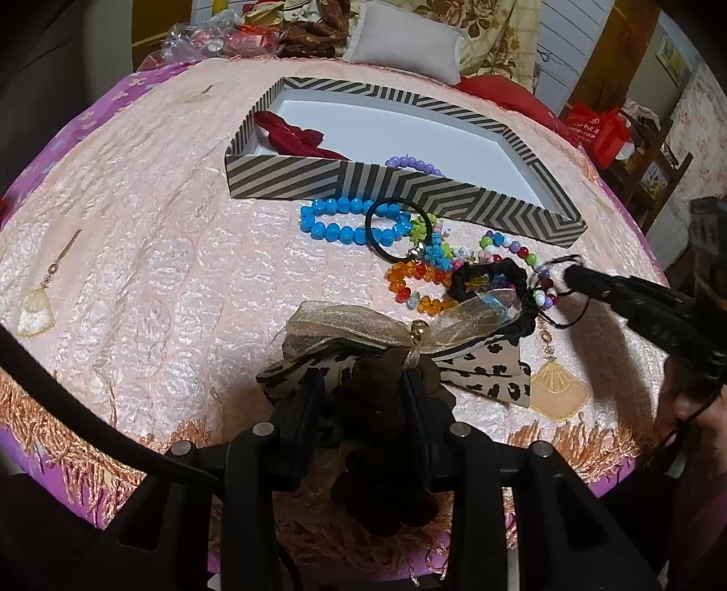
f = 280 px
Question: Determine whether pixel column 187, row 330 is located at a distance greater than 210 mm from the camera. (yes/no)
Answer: no

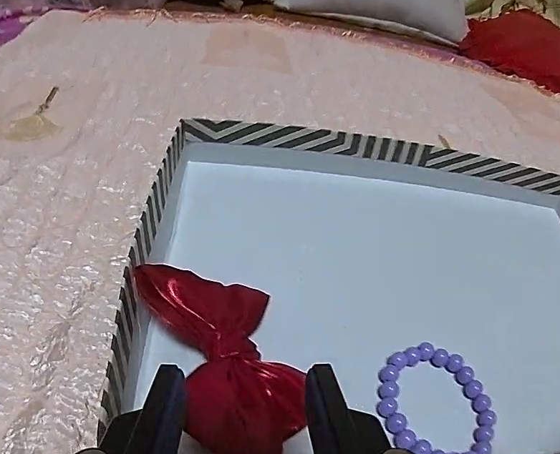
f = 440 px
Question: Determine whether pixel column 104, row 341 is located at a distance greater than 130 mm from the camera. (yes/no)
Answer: yes

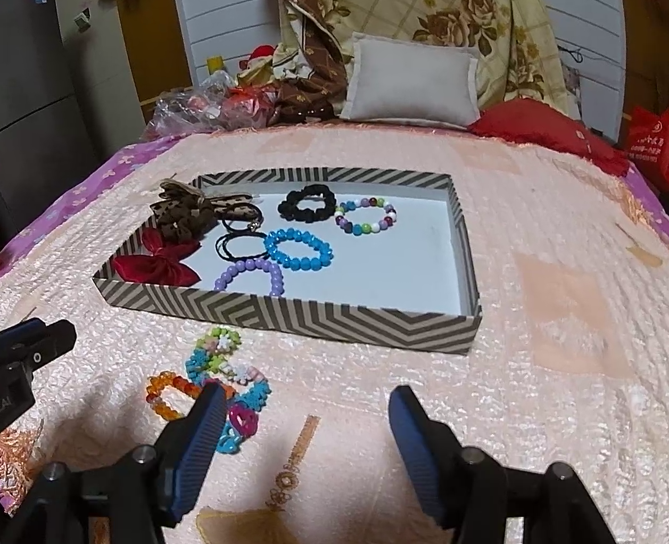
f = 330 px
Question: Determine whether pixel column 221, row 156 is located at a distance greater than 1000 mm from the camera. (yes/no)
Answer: no

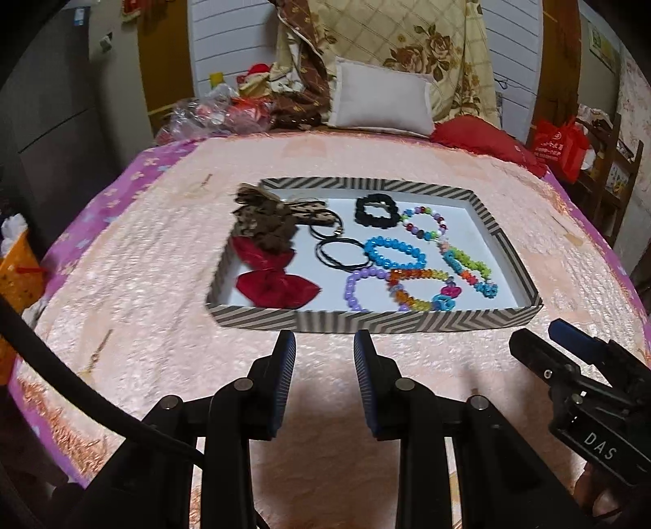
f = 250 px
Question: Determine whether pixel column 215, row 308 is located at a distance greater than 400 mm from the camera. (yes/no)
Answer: no

